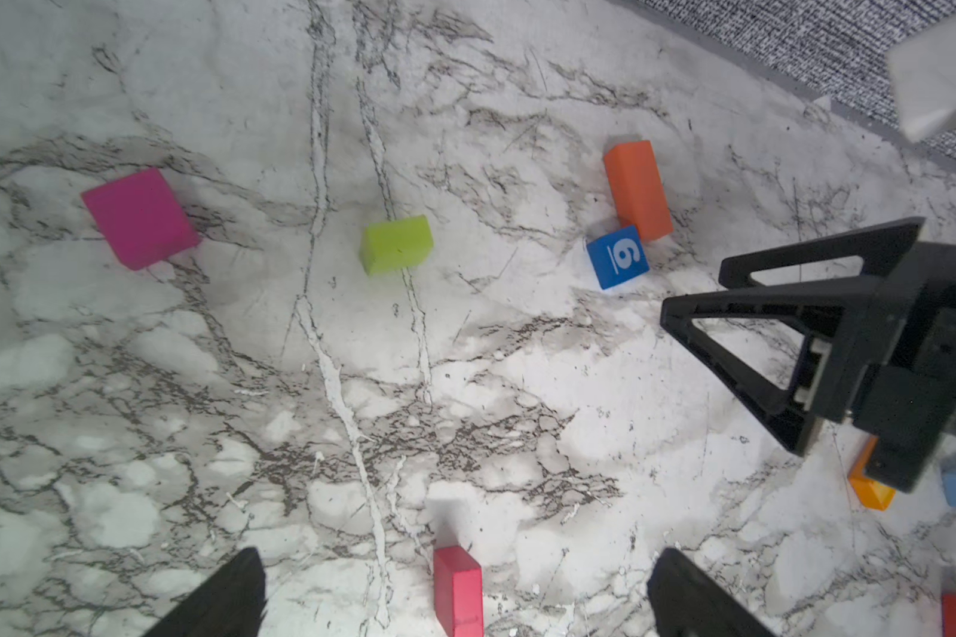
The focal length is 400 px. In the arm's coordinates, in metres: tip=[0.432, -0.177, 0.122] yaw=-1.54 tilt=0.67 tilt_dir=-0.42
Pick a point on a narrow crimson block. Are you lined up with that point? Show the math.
Narrow crimson block: at (458, 593)
Where the gripper would land if lowered straight down: (376, 480)
Error right in the picture ≈ 0.033 m
Error up in the picture ≈ -0.043 m
Picture right, in the arm's axes = (cos(yaw), sin(yaw)) = (cos(-1.54), sin(-1.54)) = (0.031, -1.000)
Picture up, in the arm's axes = (-sin(yaw), cos(yaw)) = (1.000, 0.031)
Move = error right * picture right + error up * picture up = 0.033 * (0.031, -1.000) + (-0.043) * (1.000, 0.031) = (-0.042, -0.034) m
Goal = tip + move = (0.432, -0.177) + (-0.042, -0.034) = (0.390, -0.211) m
Distance to move = sqrt((-0.042)^2 + (-0.034)^2) = 0.054 m
Lined up (within 0.02 m)? 0.054 >= 0.02, so no
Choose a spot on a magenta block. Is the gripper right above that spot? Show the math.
Magenta block: at (135, 209)
Where the gripper would land if lowered straight down: (376, 480)
Error right in the picture ≈ -0.106 m
Error up in the picture ≈ 0.112 m
Picture right, in the arm's axes = (cos(yaw), sin(yaw)) = (cos(-1.54), sin(-1.54)) = (0.031, -1.000)
Picture up, in the arm's axes = (-sin(yaw), cos(yaw)) = (1.000, 0.031)
Move = error right * picture right + error up * picture up = -0.106 * (0.031, -1.000) + 0.112 * (1.000, 0.031) = (0.109, 0.109) m
Goal = tip + move = (0.432, -0.177) + (0.109, 0.109) = (0.541, -0.068) m
Distance to move = sqrt(0.109^2 + 0.109^2) = 0.154 m
Lined up (within 0.02 m)? 0.154 >= 0.02, so no
